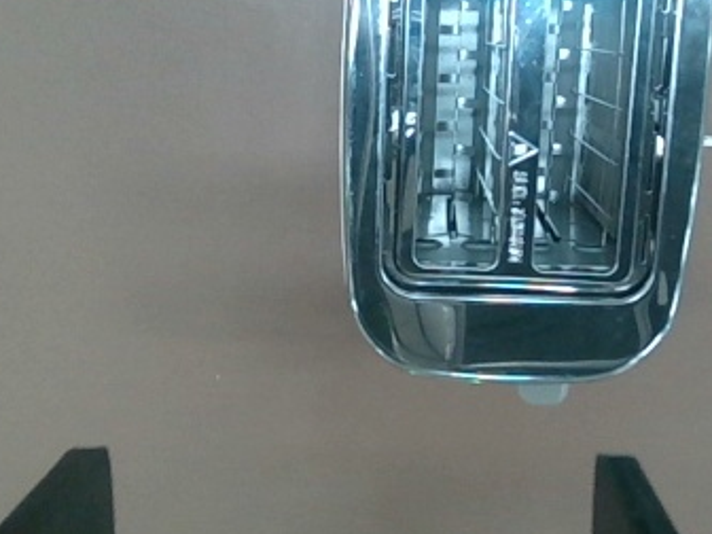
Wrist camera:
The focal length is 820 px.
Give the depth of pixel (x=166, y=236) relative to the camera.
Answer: Close to 557 mm.
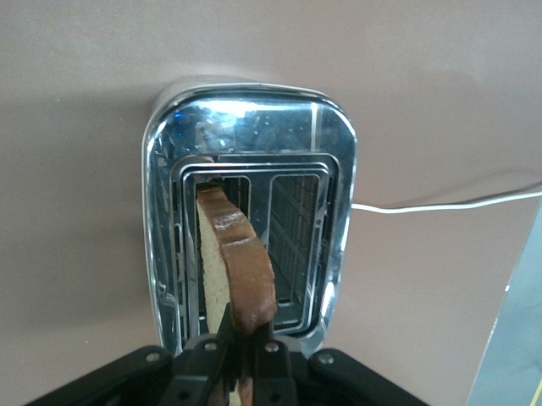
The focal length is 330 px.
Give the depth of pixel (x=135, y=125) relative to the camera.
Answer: Close to 356 mm.
